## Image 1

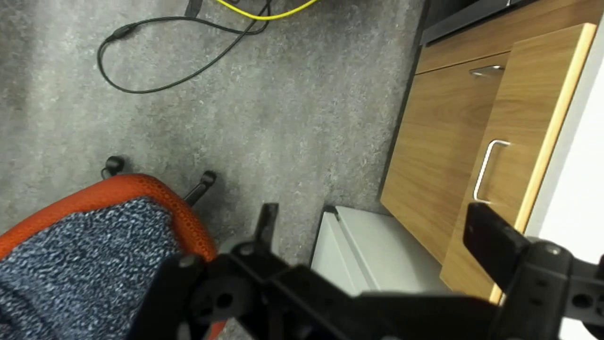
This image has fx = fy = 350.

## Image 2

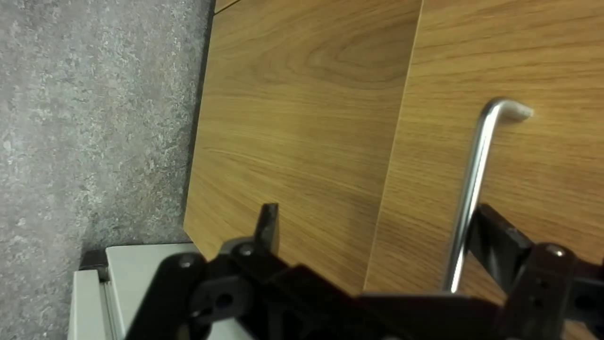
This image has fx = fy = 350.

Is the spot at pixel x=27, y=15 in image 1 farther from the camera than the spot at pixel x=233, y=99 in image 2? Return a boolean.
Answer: True
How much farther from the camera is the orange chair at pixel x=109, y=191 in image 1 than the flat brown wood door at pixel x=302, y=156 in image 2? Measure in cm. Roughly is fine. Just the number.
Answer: 43
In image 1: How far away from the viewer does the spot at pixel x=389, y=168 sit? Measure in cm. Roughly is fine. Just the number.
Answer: 126
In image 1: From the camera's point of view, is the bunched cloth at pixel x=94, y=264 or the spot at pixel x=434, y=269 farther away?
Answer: spot at pixel x=434, y=269
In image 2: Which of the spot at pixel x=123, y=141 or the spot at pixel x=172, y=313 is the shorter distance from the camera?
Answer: spot at pixel x=172, y=313
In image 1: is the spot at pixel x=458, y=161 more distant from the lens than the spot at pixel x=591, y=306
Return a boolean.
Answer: True
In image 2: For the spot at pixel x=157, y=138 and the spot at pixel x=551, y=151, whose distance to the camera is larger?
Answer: spot at pixel x=157, y=138
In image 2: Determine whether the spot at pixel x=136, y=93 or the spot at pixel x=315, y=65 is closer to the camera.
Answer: spot at pixel x=315, y=65
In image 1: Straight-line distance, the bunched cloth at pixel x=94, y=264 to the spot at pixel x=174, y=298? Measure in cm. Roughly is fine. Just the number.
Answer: 82
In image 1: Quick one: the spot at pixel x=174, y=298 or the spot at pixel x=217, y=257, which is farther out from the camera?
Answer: spot at pixel x=217, y=257
